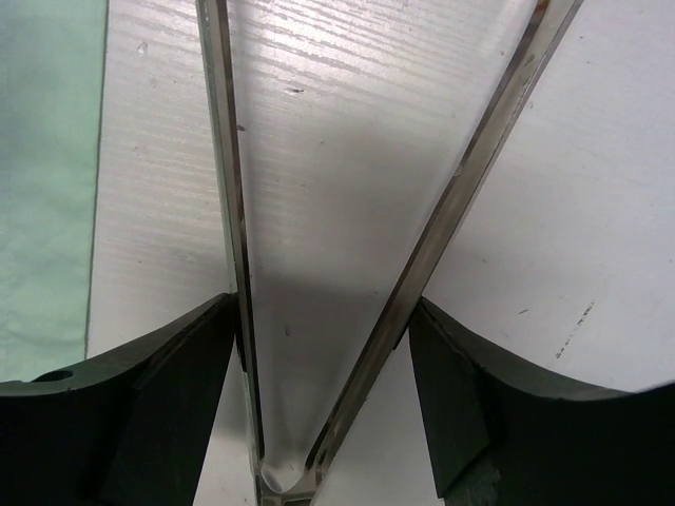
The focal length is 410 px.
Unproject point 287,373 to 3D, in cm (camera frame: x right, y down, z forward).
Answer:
(-2.0, 4.5, 16.1)

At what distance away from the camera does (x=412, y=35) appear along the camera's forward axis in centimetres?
12.2

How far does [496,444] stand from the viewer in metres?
0.069

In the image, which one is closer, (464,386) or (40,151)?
(464,386)

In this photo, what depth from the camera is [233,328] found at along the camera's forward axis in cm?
14.8

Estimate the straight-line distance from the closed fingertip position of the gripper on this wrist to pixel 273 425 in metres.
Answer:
0.059

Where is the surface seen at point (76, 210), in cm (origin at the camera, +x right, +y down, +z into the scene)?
(-8.8, -1.6, 13.7)

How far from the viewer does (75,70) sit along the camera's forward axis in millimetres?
123

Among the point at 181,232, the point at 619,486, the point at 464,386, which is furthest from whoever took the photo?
the point at 181,232

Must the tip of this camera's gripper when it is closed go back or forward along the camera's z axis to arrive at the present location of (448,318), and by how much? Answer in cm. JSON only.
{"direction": "back", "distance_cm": 3.1}

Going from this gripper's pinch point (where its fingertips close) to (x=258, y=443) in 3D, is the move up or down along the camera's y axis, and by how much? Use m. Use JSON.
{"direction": "down", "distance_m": 0.061}

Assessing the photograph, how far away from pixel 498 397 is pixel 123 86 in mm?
132

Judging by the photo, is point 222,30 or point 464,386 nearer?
point 464,386

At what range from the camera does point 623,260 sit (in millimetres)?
148

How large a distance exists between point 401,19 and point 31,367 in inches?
7.11

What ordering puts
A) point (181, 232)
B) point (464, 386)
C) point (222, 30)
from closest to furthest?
point (464, 386) → point (222, 30) → point (181, 232)

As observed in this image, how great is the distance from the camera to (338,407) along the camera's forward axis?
6.58 inches

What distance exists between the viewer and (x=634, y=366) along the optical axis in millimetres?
164

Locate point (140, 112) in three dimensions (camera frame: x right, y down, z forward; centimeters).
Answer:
(-6.1, -4.6, 12.8)

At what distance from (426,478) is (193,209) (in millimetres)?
150

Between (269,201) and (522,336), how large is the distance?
0.353 feet

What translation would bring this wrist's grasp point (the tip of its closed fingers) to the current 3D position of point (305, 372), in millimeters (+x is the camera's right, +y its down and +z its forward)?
(-6, 28, 12)

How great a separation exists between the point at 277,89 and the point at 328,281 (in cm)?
6.6

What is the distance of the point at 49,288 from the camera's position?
0.146 meters

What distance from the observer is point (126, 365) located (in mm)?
82

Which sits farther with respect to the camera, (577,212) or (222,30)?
(577,212)

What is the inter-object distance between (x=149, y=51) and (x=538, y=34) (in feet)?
0.383
